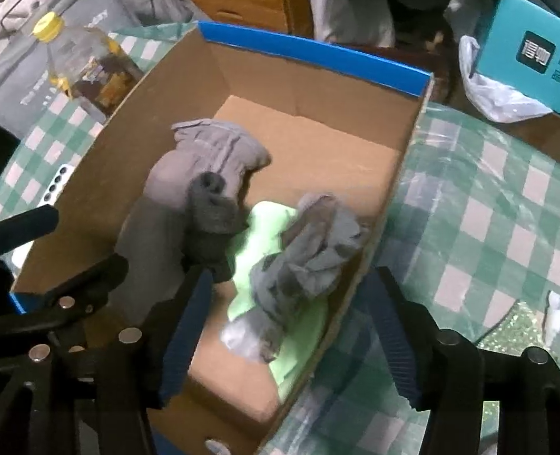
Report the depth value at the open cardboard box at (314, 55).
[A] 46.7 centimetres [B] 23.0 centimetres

[B]

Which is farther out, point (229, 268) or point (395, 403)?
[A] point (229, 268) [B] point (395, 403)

[A]

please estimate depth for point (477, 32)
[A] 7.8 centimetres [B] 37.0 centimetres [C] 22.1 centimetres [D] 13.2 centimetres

[B]

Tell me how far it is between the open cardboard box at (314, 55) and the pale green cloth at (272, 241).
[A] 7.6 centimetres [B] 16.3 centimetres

[B]

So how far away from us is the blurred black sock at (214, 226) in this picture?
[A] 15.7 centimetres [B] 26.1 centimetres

[B]

